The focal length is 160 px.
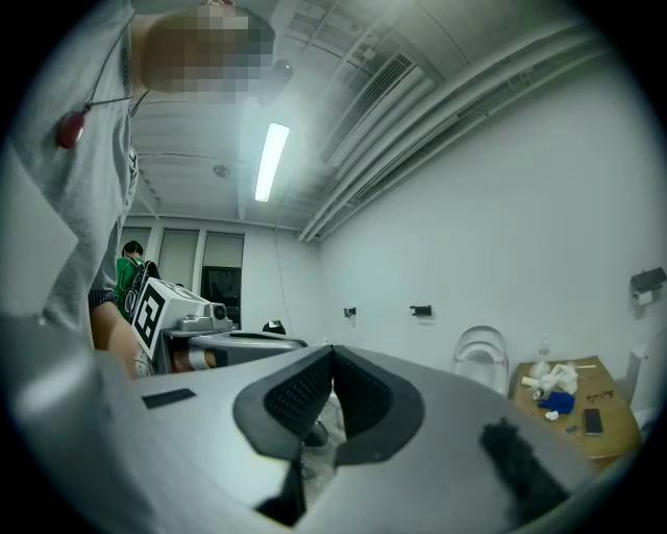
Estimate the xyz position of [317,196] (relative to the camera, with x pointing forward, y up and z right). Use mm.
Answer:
(2346, 1136, -267)

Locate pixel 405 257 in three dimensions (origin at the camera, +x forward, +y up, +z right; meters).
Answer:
(1.510, 0.115, 0.728)

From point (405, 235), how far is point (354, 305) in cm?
116.3

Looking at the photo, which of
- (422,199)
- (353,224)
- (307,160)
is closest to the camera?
(422,199)

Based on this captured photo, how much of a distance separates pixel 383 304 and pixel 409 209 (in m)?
1.080

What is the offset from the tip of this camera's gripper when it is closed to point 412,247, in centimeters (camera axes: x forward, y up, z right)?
(134.7, 25.8, 77.8)

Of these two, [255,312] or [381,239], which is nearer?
[381,239]

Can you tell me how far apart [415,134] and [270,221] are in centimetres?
257.0

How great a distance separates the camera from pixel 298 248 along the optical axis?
121.05 inches

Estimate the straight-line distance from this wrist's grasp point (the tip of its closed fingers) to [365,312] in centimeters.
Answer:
198.3

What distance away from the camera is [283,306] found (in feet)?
8.826

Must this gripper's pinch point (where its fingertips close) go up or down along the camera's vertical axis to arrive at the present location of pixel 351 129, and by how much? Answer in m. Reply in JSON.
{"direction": "up", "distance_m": 1.280}

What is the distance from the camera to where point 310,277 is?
3.021 m

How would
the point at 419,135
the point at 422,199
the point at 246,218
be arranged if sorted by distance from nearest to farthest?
1. the point at 419,135
2. the point at 422,199
3. the point at 246,218

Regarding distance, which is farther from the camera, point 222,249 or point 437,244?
point 222,249

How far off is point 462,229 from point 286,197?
2321mm

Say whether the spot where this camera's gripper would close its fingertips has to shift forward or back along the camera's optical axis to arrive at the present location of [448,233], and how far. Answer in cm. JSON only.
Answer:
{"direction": "forward", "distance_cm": 103.0}

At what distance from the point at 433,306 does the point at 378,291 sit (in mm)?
671

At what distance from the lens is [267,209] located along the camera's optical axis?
2506 mm

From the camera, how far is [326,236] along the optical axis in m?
3.014

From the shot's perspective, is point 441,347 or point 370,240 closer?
point 441,347

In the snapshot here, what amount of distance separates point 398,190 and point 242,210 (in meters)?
2.303

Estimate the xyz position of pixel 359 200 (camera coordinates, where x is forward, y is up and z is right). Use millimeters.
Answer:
(2098, 954, 350)

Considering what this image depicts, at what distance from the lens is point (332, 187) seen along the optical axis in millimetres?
1983

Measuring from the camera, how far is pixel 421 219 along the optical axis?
4.488 feet

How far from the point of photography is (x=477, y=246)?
933 millimetres

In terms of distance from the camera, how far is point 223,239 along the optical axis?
2.493 metres
